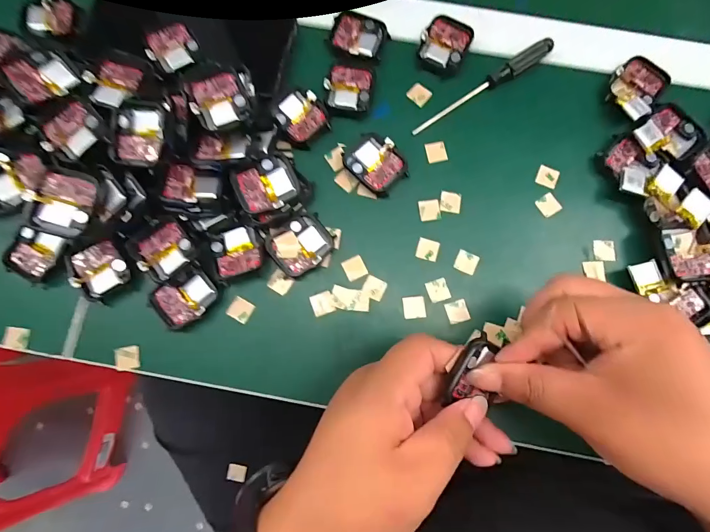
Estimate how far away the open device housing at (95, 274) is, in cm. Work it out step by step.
Endpoints: (72, 286), (123, 252)
Physical span ≈ 4.4 cm
Span in the image = √((123 − 72)² + (286 − 252)²) = 61 px
Focal length ≈ 360 px
Depth = focal length × physical span ÷ span in the image = 360 × 4.4 ÷ 61 = 26.0 cm
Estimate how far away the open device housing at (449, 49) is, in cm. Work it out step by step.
Endpoints: (456, 20), (430, 71)
Physical span ≈ 4.7 cm
Span in the image = √((456 − 430)² + (71 − 20)²) = 57 px
Depth = focal length × physical span ÷ span in the image = 360 × 4.7 ÷ 57 = 29.7 cm
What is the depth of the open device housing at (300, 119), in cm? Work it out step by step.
Endpoints: (285, 95), (317, 137)
Physical span ≈ 4.1 cm
Span in the image = √((317 − 285)² + (137 − 95)²) = 53 px
Depth = focal length × physical span ÷ span in the image = 360 × 4.1 ÷ 53 = 27.8 cm
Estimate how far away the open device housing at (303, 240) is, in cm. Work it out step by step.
Endpoints: (273, 260), (327, 229)
Physical span ≈ 4.6 cm
Span in the image = √((327 − 273)² + (260 − 229)²) = 62 px
Depth = focal length × physical span ÷ span in the image = 360 × 4.6 ÷ 62 = 26.7 cm
